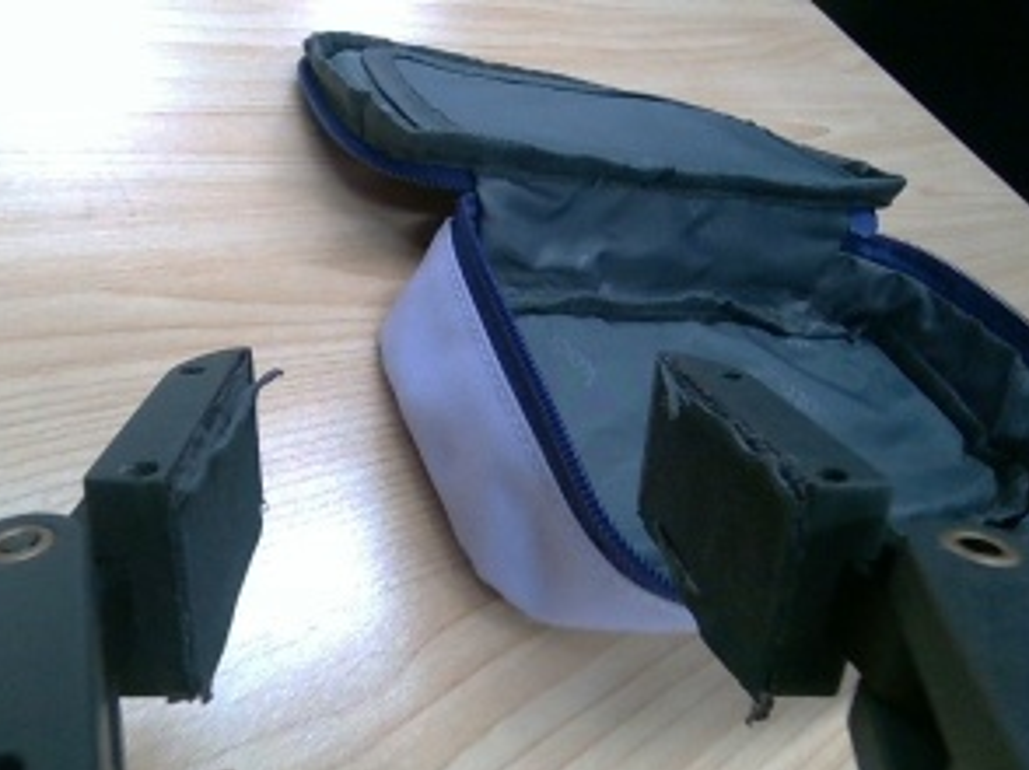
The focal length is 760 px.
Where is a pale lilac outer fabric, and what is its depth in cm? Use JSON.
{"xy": [537, 558], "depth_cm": 15.8}
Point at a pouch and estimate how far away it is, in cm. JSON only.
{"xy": [656, 232], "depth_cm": 24.9}
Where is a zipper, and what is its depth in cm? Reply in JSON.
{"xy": [887, 253], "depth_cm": 27.7}
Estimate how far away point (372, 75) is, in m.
0.240
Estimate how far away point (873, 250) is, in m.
0.277
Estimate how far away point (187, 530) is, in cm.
7.8
